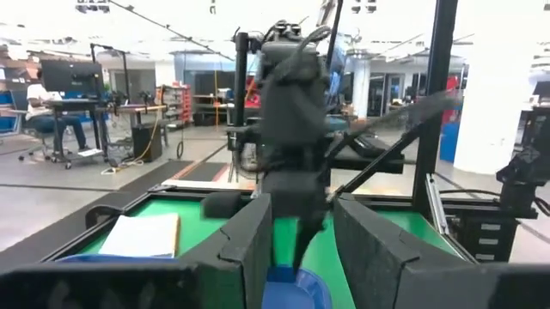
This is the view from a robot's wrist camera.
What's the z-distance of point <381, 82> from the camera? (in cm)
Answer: 522.4 cm.
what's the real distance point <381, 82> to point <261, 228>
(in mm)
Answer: 5687 mm.
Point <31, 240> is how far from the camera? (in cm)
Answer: 215.3 cm.
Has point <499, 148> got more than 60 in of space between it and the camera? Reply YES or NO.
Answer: YES.
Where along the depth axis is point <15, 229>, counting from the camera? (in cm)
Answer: 233.3 cm.
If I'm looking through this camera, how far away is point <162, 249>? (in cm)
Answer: 57.6 cm.
